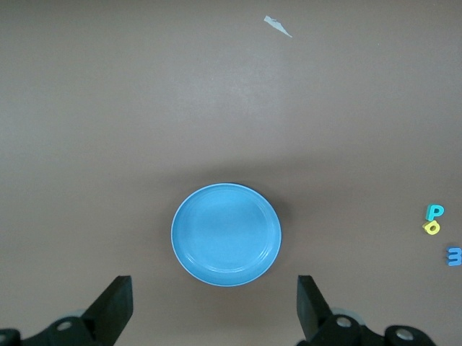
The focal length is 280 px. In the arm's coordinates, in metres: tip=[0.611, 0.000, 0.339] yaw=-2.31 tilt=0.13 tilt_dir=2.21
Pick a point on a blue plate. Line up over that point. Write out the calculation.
Blue plate: at (226, 235)
Going straight down, the gripper lands at: (232, 169)
Gap right in the image ≈ -0.014 m
Gap up in the image ≈ -0.121 m
Image right, in the arm's axes = (cos(yaw), sin(yaw)) = (cos(-2.31), sin(-2.31)) = (-0.674, -0.739)
Image up, in the arm's axes = (-sin(yaw), cos(yaw)) = (0.739, -0.674)
Move = gap right × image right + gap up × image up = -0.014 × (-0.674, -0.739) + (-0.121) × (0.739, -0.674) = (-0.080, 0.092) m
Target = tip + move = (0.611, 0.000) + (-0.080, 0.092) = (0.531, 0.092) m
Length of the move = √((-0.080)² + 0.092²) = 0.122 m
Lined up before moving (within 0.02 m)? 0.122 ≥ 0.02, so no
